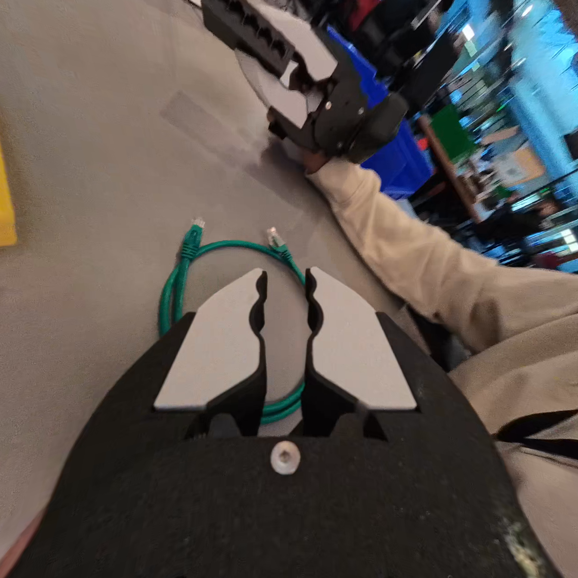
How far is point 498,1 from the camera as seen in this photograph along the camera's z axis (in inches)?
166.08

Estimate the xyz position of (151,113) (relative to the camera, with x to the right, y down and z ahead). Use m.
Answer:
(-0.136, -0.173, 0.240)

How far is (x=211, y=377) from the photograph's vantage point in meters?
0.069

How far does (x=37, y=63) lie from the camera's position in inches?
7.43

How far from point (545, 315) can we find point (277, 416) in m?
0.385

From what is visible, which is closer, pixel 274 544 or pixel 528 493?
pixel 274 544

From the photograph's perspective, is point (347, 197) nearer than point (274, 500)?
No

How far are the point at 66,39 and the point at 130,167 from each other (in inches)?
5.18

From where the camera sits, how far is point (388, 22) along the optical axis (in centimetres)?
229.2

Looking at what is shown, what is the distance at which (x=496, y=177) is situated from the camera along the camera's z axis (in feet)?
6.876

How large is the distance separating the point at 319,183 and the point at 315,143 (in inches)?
2.72

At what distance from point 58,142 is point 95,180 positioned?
3.4 centimetres

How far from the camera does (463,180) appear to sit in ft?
4.821

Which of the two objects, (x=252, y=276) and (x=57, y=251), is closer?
(x=252, y=276)

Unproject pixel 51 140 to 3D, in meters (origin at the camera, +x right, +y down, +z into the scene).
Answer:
(-0.170, -0.107, 0.174)

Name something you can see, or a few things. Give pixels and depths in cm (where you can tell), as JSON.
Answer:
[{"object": "grey table", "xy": [94, 141], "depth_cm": 19.3}, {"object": "beige sleeve", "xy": [406, 250], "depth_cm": 38.6}, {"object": "switch", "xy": [250, 34], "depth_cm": 21.7}, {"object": "green ethernet cord", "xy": [175, 281]}]

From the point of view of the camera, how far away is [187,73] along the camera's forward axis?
0.977ft

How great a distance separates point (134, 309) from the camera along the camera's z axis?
0.545 ft
